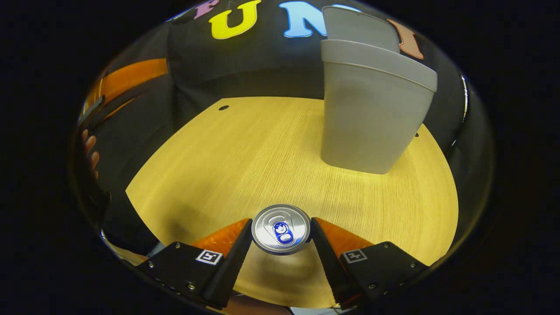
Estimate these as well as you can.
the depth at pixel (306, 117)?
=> 43.3cm
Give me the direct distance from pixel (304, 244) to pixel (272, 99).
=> 61.3cm
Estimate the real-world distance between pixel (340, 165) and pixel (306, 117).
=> 24.0cm
